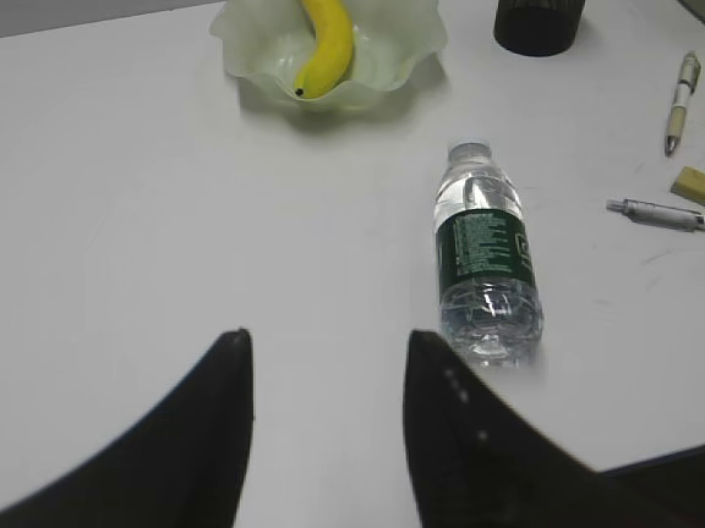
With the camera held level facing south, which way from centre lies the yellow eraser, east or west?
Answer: West
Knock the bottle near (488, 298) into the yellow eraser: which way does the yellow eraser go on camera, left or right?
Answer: Right
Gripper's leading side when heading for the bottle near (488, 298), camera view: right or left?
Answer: Right
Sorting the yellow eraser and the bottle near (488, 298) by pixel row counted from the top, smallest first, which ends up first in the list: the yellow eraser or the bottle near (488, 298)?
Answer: The yellow eraser
